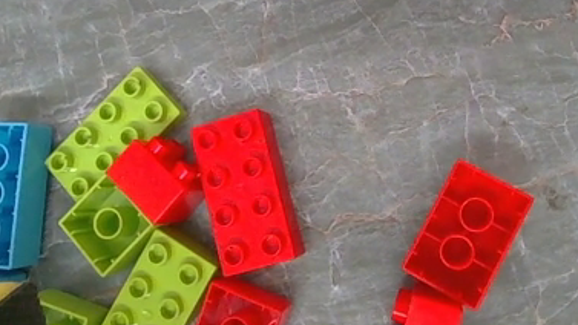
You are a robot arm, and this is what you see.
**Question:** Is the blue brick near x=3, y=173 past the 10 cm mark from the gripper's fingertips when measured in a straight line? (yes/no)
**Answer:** Yes.

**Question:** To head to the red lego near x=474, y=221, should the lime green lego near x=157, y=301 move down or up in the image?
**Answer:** up

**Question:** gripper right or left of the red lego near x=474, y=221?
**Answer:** left

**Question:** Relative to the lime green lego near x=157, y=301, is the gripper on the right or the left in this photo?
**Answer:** right

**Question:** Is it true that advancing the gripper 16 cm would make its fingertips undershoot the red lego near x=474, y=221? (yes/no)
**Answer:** No.

